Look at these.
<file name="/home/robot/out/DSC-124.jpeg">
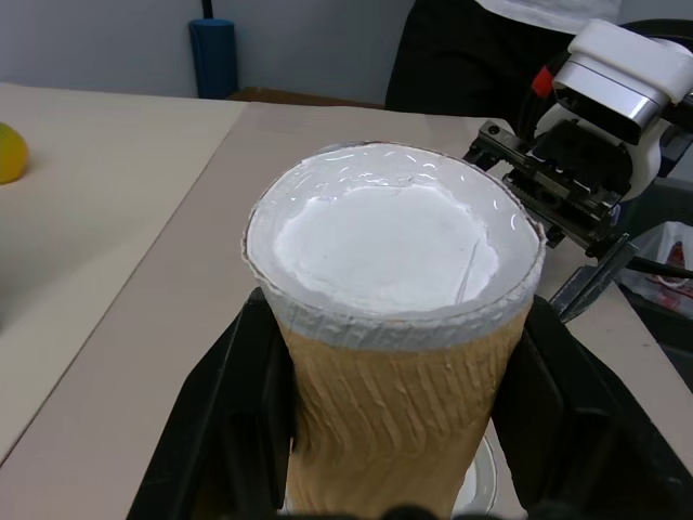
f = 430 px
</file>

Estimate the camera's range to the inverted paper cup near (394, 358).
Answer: 0.058 m
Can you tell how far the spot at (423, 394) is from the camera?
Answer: 0.062 m
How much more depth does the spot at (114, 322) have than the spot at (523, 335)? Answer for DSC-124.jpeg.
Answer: 0.229 m
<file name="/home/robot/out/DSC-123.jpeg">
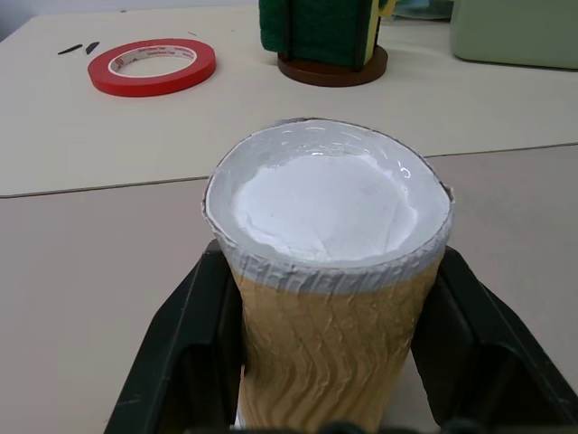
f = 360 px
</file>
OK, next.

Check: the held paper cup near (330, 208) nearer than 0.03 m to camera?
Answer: no
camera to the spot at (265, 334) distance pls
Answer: 0.064 m
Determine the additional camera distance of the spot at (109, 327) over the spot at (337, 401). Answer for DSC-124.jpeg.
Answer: 0.233 m
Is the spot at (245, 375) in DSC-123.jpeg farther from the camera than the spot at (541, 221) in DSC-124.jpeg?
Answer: no
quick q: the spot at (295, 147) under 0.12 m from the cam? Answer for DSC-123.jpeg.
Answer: yes
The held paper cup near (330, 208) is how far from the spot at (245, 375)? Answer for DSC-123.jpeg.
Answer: 0.040 m
